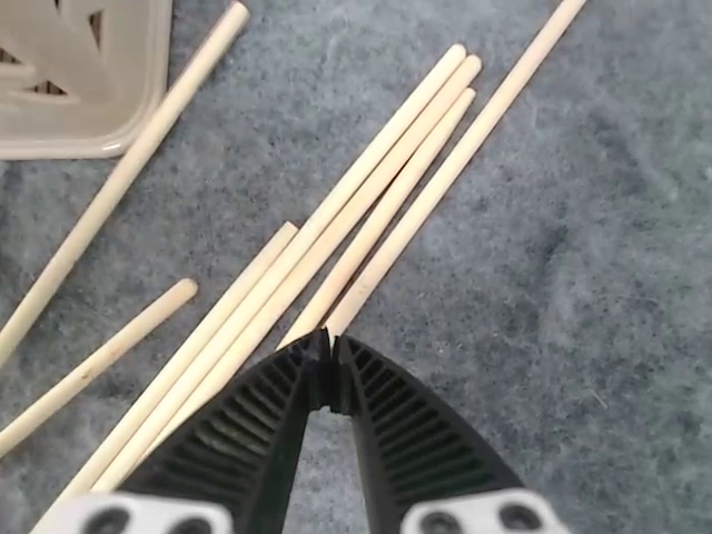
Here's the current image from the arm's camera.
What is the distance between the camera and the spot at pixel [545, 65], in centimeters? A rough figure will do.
About 14 cm.
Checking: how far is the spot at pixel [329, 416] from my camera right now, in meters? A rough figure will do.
It's roughly 0.14 m from the lens.
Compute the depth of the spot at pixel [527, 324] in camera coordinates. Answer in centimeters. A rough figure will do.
Estimated at 14 cm.
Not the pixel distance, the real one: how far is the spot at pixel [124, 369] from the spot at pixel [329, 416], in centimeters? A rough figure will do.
My estimate is 6 cm.
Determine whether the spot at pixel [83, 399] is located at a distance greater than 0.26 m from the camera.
nope
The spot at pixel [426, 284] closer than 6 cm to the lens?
nope
